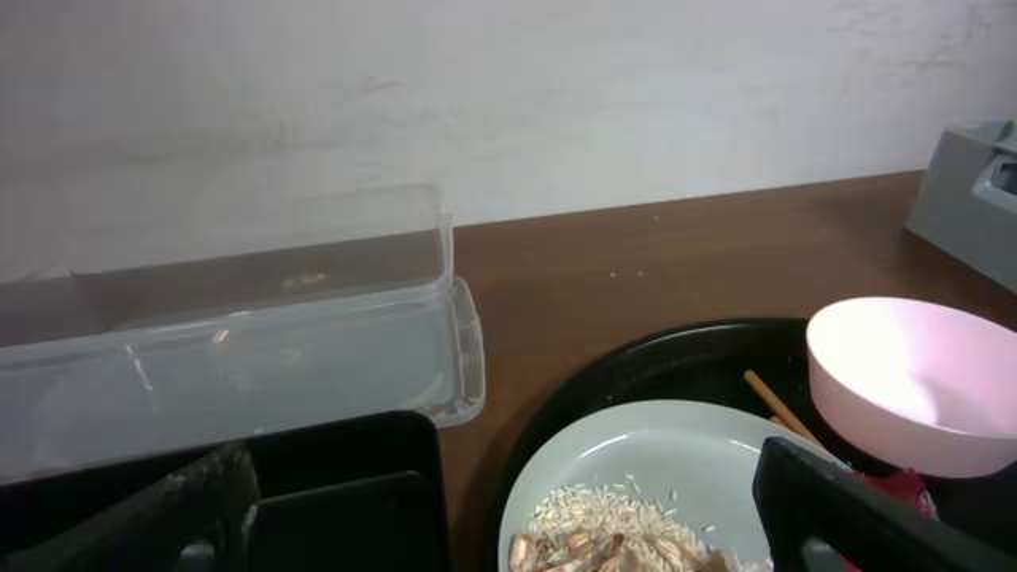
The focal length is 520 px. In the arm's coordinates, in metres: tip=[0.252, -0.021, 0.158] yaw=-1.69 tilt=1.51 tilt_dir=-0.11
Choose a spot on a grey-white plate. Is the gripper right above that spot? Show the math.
Grey-white plate: at (684, 444)
Going straight down, the gripper lands: below the picture
Gap right in the picture ≈ 0.089 m
Gap up in the picture ≈ 0.150 m
Picture right, in the arm's axes = (cos(yaw), sin(yaw)) = (cos(-1.69), sin(-1.69)) = (-0.119, -0.993)
Picture up, in the arm's axes = (-sin(yaw), cos(yaw)) = (0.993, -0.119)
Move = gap right * picture right + gap up * picture up = 0.089 * (-0.119, -0.993) + 0.150 * (0.993, -0.119) = (0.138, -0.106) m
New position = tip + move = (0.252, -0.021) + (0.138, -0.106) = (0.390, -0.127) m
Length of the move = sqrt(0.138^2 + (-0.106)^2) = 0.174 m
Lined up (within 0.02 m)? 0.174 >= 0.02, so no
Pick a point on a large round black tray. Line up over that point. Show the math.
Large round black tray: at (687, 363)
Going straight down, the gripper lands: below the picture
Gap right in the picture ≈ 0.113 m
Gap up in the picture ≈ 0.228 m
Picture right, in the arm's axes = (cos(yaw), sin(yaw)) = (cos(-1.69), sin(-1.69)) = (-0.119, -0.993)
Picture up, in the arm's axes = (-sin(yaw), cos(yaw)) = (0.993, -0.119)
Move = gap right * picture right + gap up * picture up = 0.113 * (-0.119, -0.993) + 0.228 * (0.993, -0.119) = (0.213, -0.139) m
New position = tip + move = (0.252, -0.021) + (0.213, -0.139) = (0.465, -0.160) m
Length of the move = sqrt(0.213^2 + (-0.139)^2) = 0.254 m
Lined up before the move (within 0.02 m)? 0.254 >= 0.02, so no
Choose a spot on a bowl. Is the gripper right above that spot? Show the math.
Bowl: at (912, 363)
Going straight down, the gripper lands: below the picture
Gap right in the picture ≈ 0.252 m
Gap up in the picture ≈ 0.202 m
Picture right, in the arm's axes = (cos(yaw), sin(yaw)) = (cos(-1.69), sin(-1.69)) = (-0.119, -0.993)
Picture up, in the arm's axes = (-sin(yaw), cos(yaw)) = (0.993, -0.119)
Move = gap right * picture right + gap up * picture up = 0.252 * (-0.119, -0.993) + 0.202 * (0.993, -0.119) = (0.171, -0.274) m
New position = tip + move = (0.252, -0.021) + (0.171, -0.274) = (0.423, -0.295) m
Length of the move = sqrt(0.171^2 + (-0.274)^2) = 0.323 m
Lined up (within 0.02 m)? 0.323 >= 0.02, so no
